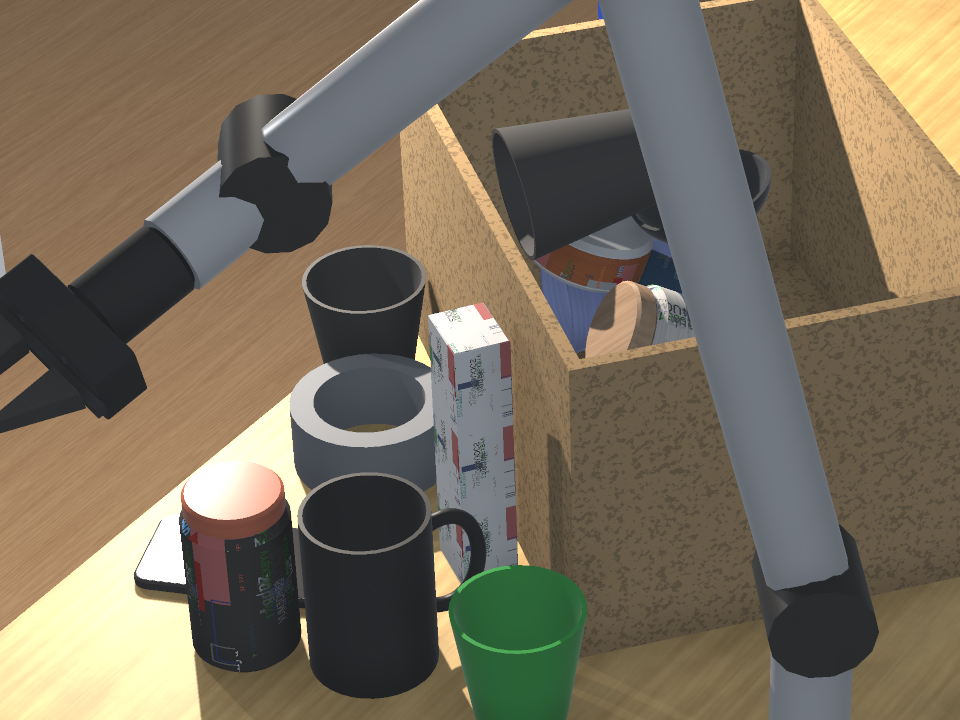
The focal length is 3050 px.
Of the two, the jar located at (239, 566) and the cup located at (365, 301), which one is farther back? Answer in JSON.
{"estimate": "cup"}

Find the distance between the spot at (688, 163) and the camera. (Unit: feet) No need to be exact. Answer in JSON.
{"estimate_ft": 5}

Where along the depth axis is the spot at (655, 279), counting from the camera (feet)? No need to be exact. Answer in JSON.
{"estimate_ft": 7}

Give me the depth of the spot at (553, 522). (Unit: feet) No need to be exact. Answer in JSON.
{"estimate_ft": 6}

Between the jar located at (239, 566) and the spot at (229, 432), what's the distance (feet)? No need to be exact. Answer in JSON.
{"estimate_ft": 6}

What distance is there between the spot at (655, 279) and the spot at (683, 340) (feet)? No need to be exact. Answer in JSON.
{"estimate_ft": 1}

